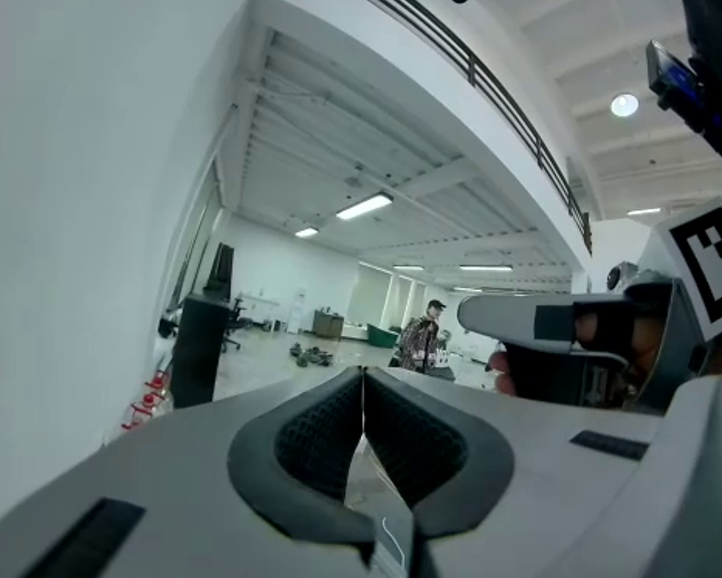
Give me the depth of the spot at pixel (326, 107).
[A] 1.64 metres [B] 0.91 metres
[A] 1.64 metres

What depth would a depth sensor at the camera report for the spot at pixel (242, 337)?
[A] 4.67 metres [B] 7.02 metres [C] 15.83 metres [D] 10.54 metres
[A] 4.67 metres

Measure how much further back the spot at pixel (275, 191) is relative to the spot at pixel (250, 86).
[A] 2.38 metres [B] 3.49 metres
[A] 2.38 metres

What depth does the camera see the spot at pixel (336, 53) at?
[A] 0.90 metres [B] 2.81 metres [C] 1.59 metres [D] 0.51 metres
[A] 0.90 metres

Along the viewing direction, how far away is the spot at pixel (216, 180)?
[A] 2.86 metres [B] 1.73 metres
[A] 2.86 metres

What distance separates the spot at pixel (245, 158) from the camera?
[A] 4.13 metres [B] 2.77 metres [C] 1.85 metres [D] 1.24 metres
[B] 2.77 metres

